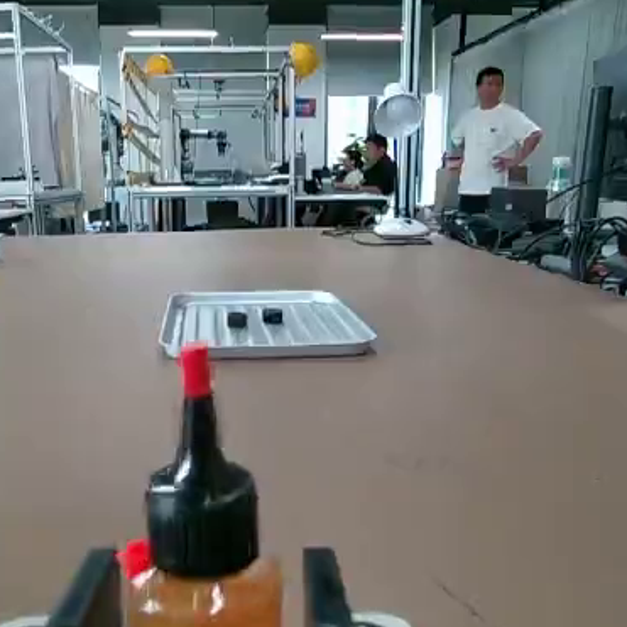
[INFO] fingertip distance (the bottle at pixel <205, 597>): 3.5 cm.
